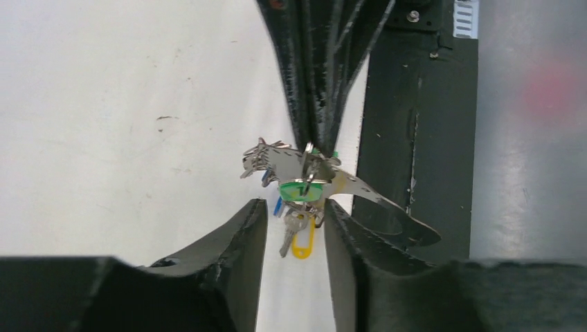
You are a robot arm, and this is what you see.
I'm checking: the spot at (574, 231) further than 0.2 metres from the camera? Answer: yes
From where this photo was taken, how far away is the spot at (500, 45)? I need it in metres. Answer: 0.361 metres
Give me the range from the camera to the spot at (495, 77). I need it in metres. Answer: 0.354 metres
